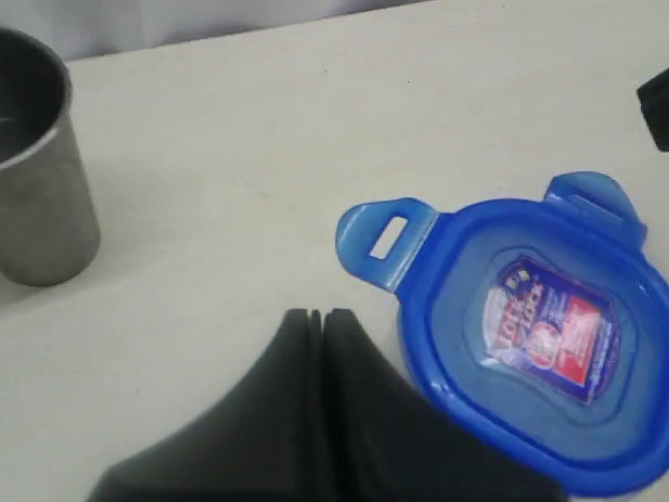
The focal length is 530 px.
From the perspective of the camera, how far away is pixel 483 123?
45.5 cm

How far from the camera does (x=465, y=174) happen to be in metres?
0.422

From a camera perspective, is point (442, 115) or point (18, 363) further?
point (442, 115)

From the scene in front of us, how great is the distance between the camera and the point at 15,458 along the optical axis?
0.279m

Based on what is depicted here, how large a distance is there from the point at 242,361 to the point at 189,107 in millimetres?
211

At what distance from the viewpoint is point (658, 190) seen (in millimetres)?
442

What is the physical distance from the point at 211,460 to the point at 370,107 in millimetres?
410

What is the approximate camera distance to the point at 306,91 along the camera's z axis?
44.4 centimetres

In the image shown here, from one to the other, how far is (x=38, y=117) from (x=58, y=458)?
0.176 metres

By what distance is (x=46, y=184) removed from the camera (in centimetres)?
24.5

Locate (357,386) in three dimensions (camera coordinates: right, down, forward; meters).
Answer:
(0.004, 0.022, 0.086)

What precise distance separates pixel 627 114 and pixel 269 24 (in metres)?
0.336

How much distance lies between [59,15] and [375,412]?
1.423ft

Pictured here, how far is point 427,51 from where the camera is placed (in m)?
0.494

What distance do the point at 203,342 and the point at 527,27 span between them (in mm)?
446

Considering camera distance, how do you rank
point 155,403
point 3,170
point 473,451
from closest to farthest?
point 473,451 < point 3,170 < point 155,403

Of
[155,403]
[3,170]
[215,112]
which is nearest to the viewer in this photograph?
[3,170]

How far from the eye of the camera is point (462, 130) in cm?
44.7

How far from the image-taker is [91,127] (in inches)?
15.41

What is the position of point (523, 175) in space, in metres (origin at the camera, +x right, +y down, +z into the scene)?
(0.151, -0.061, 0.430)

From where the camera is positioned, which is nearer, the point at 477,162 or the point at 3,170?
the point at 3,170

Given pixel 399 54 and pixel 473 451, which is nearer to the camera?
pixel 473 451

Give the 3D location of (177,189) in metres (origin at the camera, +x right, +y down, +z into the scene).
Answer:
(-0.111, -0.044, 0.374)
